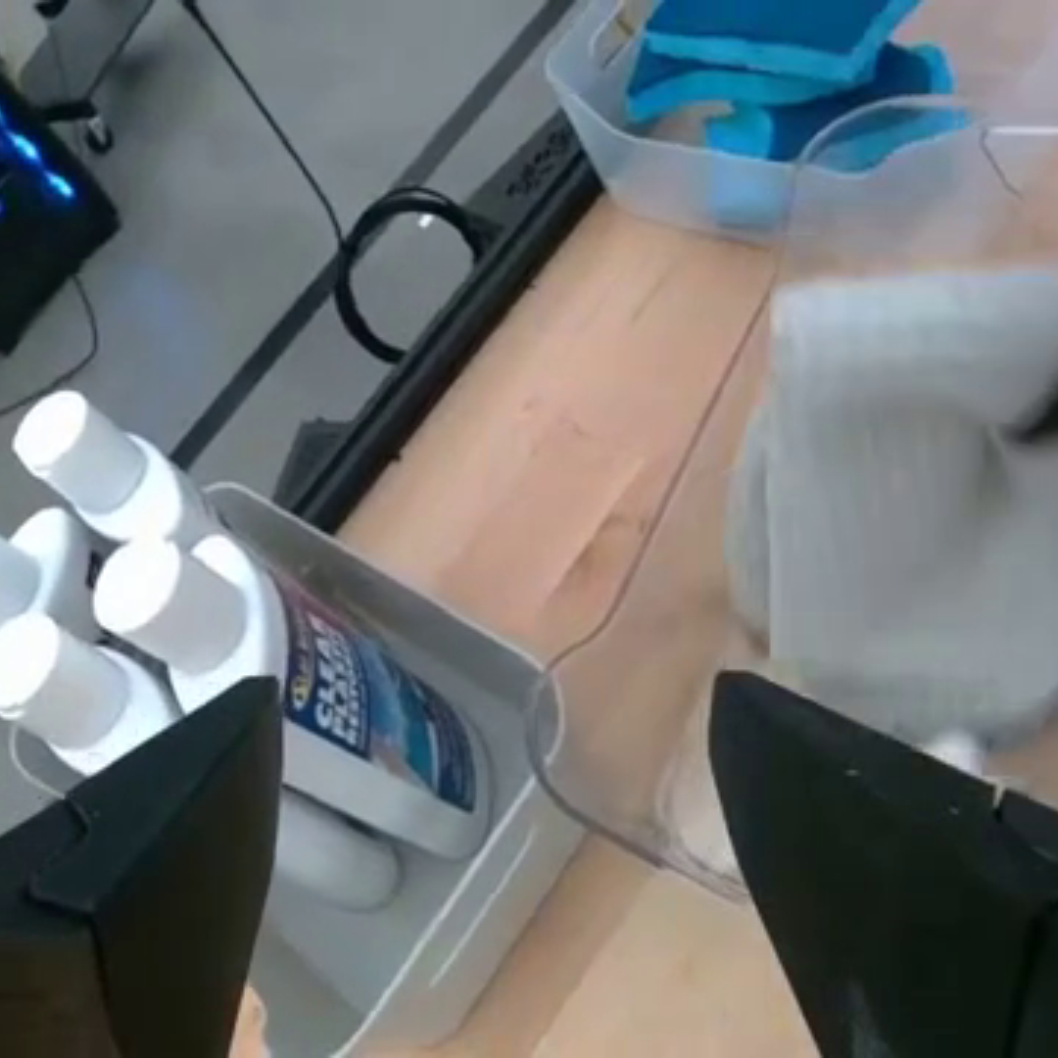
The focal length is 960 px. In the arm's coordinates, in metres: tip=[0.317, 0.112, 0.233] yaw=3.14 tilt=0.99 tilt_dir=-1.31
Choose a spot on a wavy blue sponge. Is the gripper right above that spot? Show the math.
Wavy blue sponge: pixel (841, 42)
Going straight down, the gripper lands at: (720, 996)
Error right in the image ≈ 0.117 m
Error up in the image ≈ 0.331 m
Image right, in the arm's axes = (cos(yaw), sin(yaw)) = (cos(3.14), sin(3.14)) = (-1.000, 0.002)
Image up, in the arm's axes = (-sin(yaw), cos(yaw)) = (-0.002, -1.000)
Move = error right × image right + error up × image up = 0.117 × (-1.000, 0.002) + 0.331 × (-0.002, -1.000) = (-0.118, -0.331) m
New position = tip + move = (0.317, 0.112) + (-0.118, -0.331) = (0.199, -0.219) m
Distance to move = √((-0.118)² + (-0.331)²) = 0.351 m
Lined up (within 0.02 m)? 0.351 ≥ 0.02, so no
